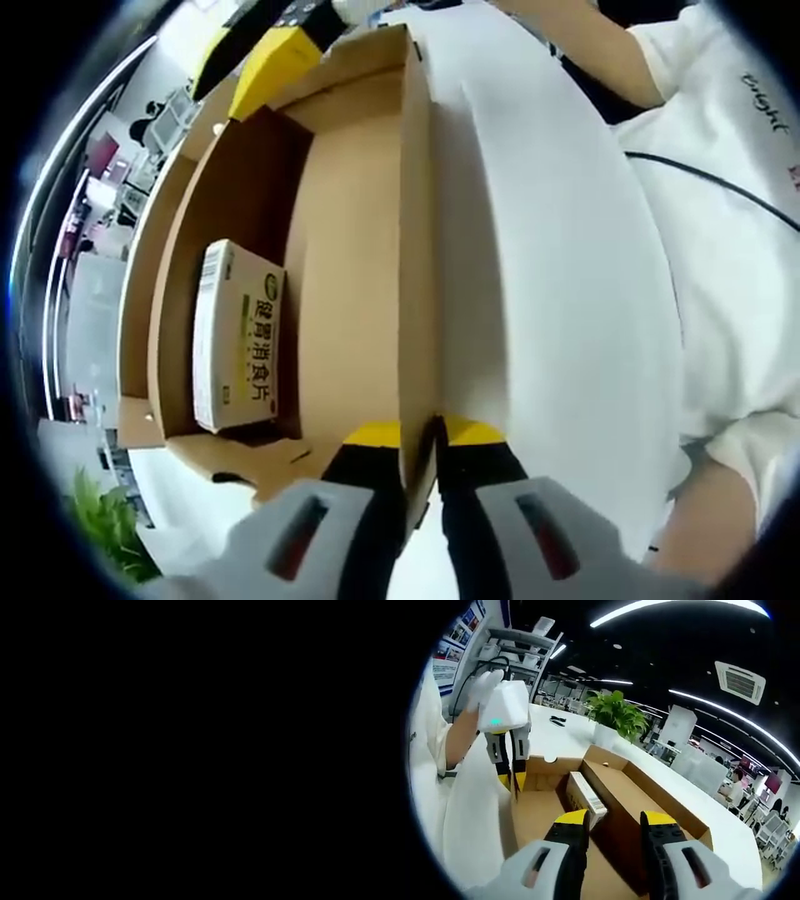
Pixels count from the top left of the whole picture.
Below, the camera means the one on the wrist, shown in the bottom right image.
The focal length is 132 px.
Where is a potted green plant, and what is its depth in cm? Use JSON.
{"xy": [619, 715], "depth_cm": 66.8}
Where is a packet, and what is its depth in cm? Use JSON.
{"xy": [587, 800], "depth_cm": 21.1}
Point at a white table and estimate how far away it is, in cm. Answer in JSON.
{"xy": [555, 734], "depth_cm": 65.6}
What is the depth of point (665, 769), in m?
0.90
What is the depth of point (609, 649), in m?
2.70
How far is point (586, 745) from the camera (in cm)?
69.7
